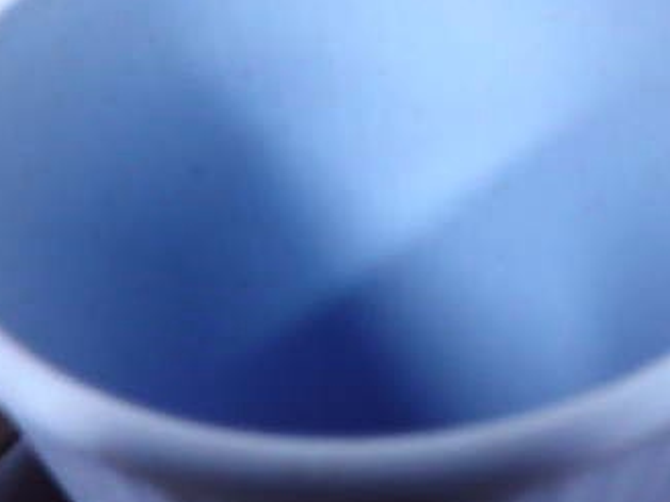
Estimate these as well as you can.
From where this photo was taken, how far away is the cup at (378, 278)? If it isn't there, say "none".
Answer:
The depth is 13.6 cm.
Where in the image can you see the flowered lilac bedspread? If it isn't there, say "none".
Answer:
none
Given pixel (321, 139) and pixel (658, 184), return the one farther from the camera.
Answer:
Pixel (321, 139), it's more distant.
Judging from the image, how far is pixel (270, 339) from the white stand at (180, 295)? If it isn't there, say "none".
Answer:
none
